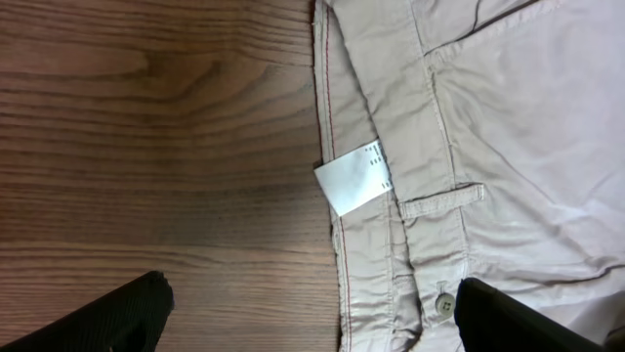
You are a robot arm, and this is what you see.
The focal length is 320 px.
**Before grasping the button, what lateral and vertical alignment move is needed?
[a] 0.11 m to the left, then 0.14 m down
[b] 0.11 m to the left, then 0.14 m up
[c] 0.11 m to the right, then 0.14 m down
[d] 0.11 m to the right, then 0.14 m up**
c

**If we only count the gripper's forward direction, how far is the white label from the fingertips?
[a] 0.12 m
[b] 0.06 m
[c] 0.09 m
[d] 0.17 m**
a

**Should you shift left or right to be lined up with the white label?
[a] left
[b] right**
b

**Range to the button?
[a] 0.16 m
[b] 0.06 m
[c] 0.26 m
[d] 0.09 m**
c

